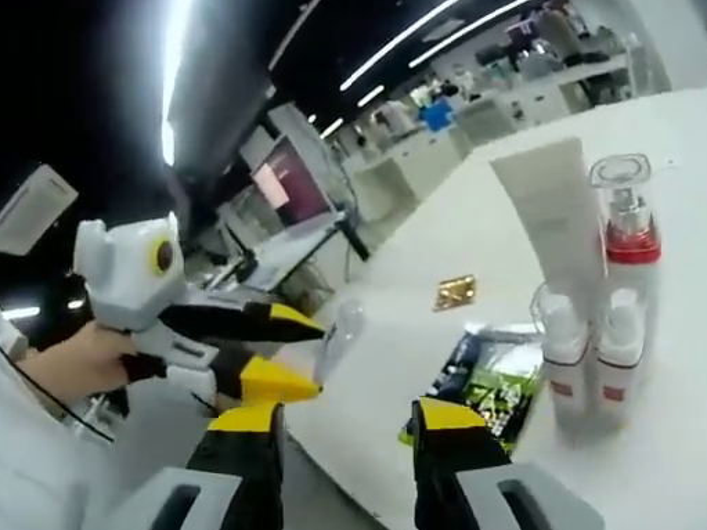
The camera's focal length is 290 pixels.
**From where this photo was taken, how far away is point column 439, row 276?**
47.8 cm

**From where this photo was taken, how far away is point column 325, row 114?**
460.9 cm

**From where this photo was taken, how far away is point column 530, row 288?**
31.2 cm

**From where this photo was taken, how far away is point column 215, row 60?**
50.9 cm

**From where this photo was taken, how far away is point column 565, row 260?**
15.0 cm

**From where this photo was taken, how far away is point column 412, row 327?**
40.7 cm

